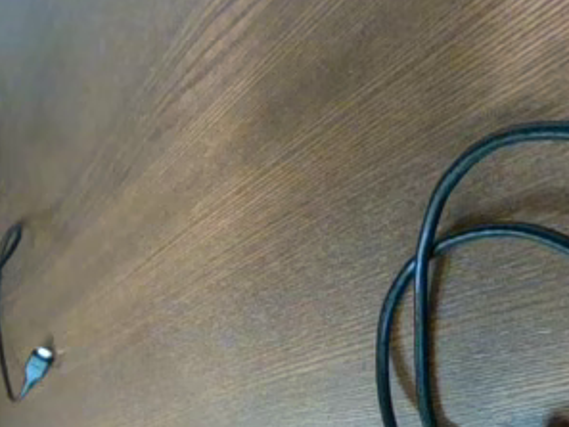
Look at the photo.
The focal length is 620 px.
Q1. Give me the depth of the surface at (341, 87).
A1. 28.3 centimetres

Q2. Which one is closer up, the surface at (77, 366) or the surface at (322, 106)?
A2. The surface at (322, 106)

Q3. Is the surface at (341, 242) out past 50 centimetres from the camera?
A3. No

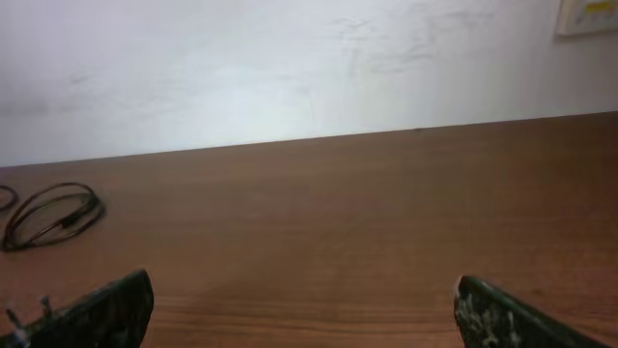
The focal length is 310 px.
Q4. Give me the depth of the surface at (443, 257).
A4. 31.6 centimetres

Q5. Which one is closer up, the surface at (325, 259) or the surface at (336, 119)?
A5. The surface at (325, 259)

Q6. Is the surface at (119, 18) out past 30 centimetres from the camera?
A6. Yes

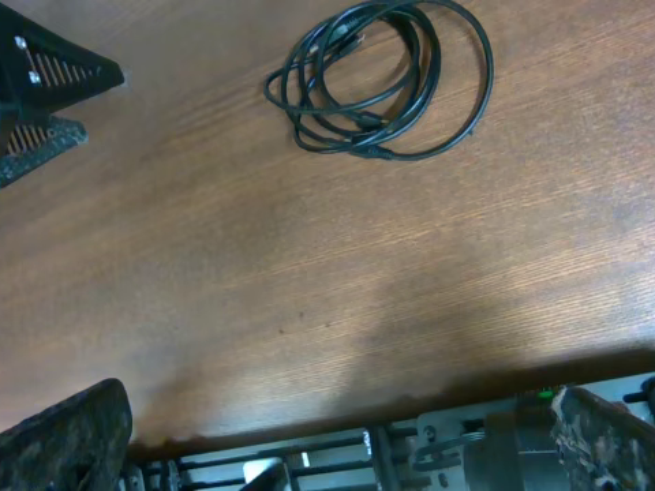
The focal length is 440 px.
Q7. Give me the depth of the surface at (217, 107).
A7. 48.0 centimetres

Q8. Which one is closer up, the surface at (47, 205) or the surface at (538, 437)?
A8. The surface at (538, 437)

Q9. Is the surface at (57, 228) out past 20 centimetres from the camera?
A9. Yes

